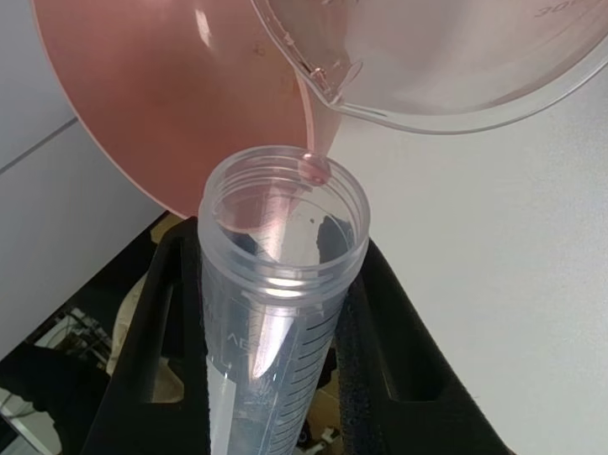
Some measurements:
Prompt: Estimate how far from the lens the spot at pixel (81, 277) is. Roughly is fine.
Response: 701 mm.

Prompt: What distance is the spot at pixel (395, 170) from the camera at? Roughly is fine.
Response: 287 mm.

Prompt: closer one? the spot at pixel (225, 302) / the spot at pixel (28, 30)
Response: The spot at pixel (225, 302).

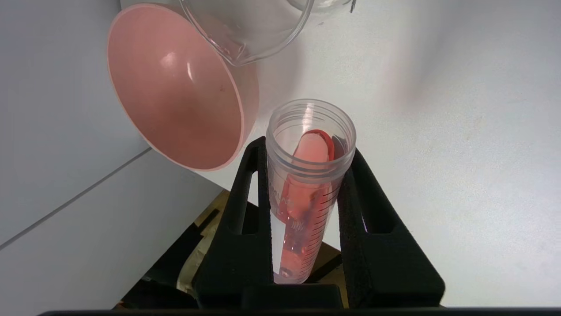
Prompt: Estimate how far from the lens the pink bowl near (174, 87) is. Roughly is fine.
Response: 303 mm.

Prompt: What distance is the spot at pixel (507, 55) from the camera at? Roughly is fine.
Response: 189 mm.

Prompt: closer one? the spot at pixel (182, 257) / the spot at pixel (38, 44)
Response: The spot at pixel (38, 44).

